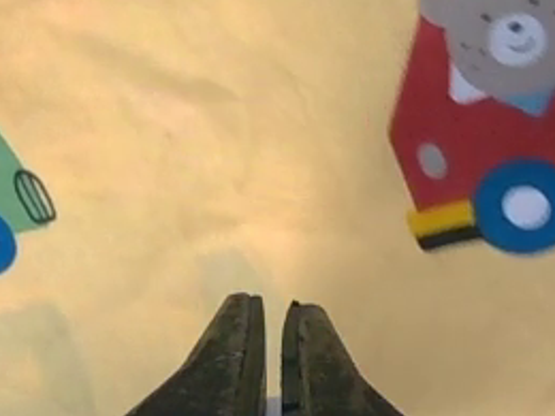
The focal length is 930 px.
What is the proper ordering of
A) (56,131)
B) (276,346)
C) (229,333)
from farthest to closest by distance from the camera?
(56,131) → (276,346) → (229,333)

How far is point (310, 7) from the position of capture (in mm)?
176

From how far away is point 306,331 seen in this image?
12.8 cm

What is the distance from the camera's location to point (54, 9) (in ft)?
0.65

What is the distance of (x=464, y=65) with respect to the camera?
16.9cm

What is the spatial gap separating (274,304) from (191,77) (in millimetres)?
50

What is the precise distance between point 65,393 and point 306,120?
94 mm

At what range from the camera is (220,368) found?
111mm

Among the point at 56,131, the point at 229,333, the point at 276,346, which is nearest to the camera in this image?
the point at 229,333

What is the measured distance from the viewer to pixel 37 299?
8.65 inches

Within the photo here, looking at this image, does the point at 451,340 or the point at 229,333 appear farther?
the point at 451,340

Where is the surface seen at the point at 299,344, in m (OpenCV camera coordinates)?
(0.003, 0.018, 0.121)

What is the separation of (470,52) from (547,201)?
0.03m

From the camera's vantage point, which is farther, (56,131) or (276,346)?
(56,131)

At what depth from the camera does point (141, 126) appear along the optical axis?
19.6 centimetres

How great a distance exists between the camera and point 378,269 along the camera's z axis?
0.18 meters

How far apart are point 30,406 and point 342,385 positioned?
5.69 inches

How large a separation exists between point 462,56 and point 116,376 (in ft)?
0.36

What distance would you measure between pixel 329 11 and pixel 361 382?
0.289ft

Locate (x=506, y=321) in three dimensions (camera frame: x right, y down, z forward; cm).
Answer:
(4.4, 2.2, 17.8)

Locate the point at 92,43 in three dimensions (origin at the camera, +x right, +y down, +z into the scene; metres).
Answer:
(-0.039, -0.035, 0.196)

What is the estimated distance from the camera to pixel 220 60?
18.6 centimetres
